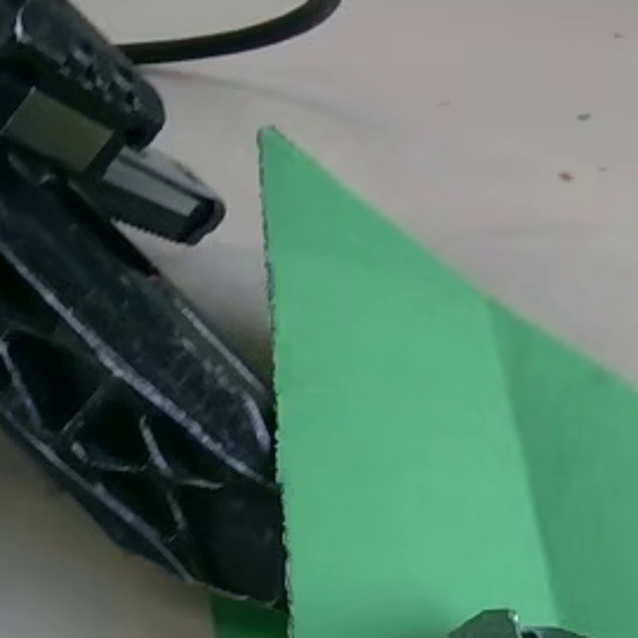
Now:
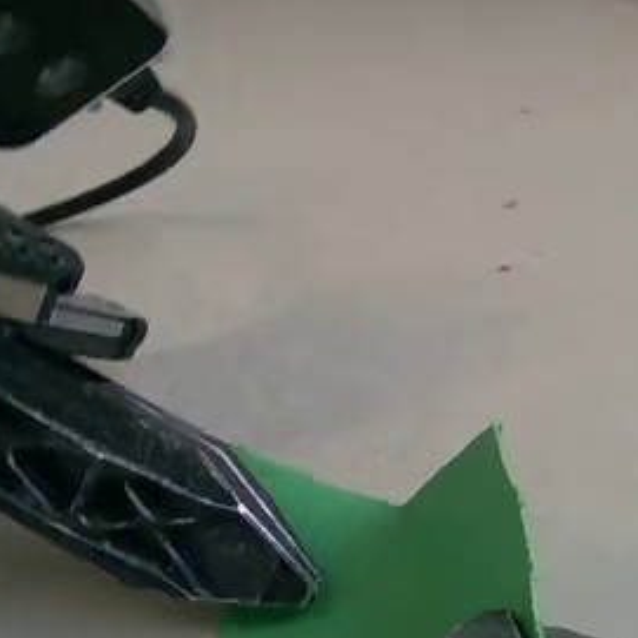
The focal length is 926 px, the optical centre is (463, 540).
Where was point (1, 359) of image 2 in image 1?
[23, 205]
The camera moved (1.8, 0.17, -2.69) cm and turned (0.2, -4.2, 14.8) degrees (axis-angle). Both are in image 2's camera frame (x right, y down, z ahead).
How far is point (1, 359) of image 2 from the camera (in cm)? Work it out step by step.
Match in image 1: (23, 205)
Lens distortion: too large to triangulate
Depth ≈ 14.5 cm
